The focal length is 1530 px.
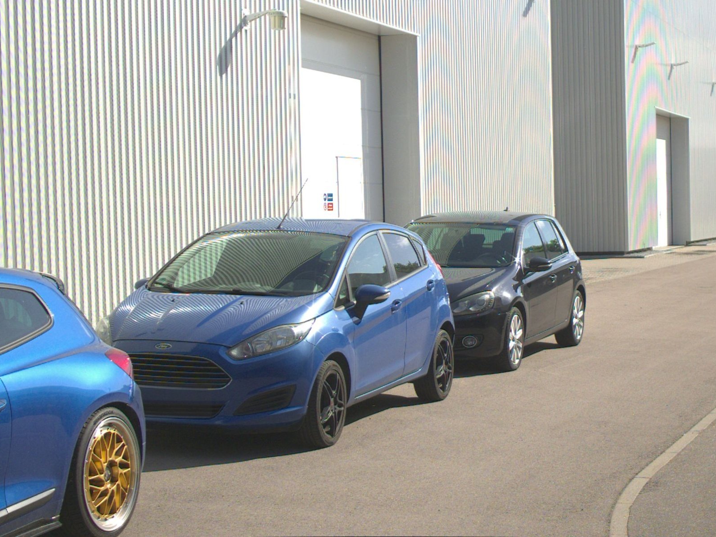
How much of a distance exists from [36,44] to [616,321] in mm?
8947

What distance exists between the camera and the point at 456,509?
27.1 feet

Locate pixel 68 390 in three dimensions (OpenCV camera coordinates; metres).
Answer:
(-1.26, 0.53, 6.67)

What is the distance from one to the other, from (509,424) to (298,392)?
2.17m

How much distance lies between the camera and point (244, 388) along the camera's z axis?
9381 millimetres

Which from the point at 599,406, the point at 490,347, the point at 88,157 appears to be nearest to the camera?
the point at 599,406

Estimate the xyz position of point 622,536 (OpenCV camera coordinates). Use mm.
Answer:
(1293, 1303, 7483)

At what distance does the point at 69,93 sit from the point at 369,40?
33.8ft

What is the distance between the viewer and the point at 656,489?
8.70 metres

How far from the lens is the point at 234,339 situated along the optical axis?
9.60 metres

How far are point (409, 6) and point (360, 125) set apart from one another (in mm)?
2115

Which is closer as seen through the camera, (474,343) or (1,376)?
(1,376)

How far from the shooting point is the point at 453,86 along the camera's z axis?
89.2 ft

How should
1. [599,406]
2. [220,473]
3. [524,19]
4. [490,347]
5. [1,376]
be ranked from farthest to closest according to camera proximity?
[524,19], [490,347], [599,406], [220,473], [1,376]

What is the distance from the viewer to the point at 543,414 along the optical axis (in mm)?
11783

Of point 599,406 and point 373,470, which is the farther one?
point 599,406

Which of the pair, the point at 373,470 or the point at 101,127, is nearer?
the point at 373,470

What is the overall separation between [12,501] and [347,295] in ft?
14.1

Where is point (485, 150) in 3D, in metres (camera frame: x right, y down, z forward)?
(2.41, -2.21, 28.91)

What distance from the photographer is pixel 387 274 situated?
11486 millimetres

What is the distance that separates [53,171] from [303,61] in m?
6.42

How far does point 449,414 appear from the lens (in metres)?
11.8

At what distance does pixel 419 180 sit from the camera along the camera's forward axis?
2615 cm
